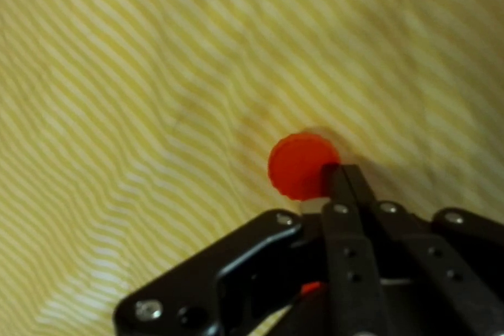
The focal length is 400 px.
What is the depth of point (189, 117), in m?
0.20
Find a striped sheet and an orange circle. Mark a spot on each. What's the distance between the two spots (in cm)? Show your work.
Striped sheet: pixel (145, 55), depth ~ 20.0 cm
Orange circle: pixel (304, 153), depth ~ 16.8 cm
Offset in the image plane ~ 9.0 cm
Depth offset = 20.0 - 16.8 = 3.2 cm
Total distance = sqrt(offset in the image plane**2 + depth offset**2) = sqrt(9.0**2 + 3.2**2) = 9.6 cm
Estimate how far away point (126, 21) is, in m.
0.20
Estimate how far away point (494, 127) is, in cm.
15.3
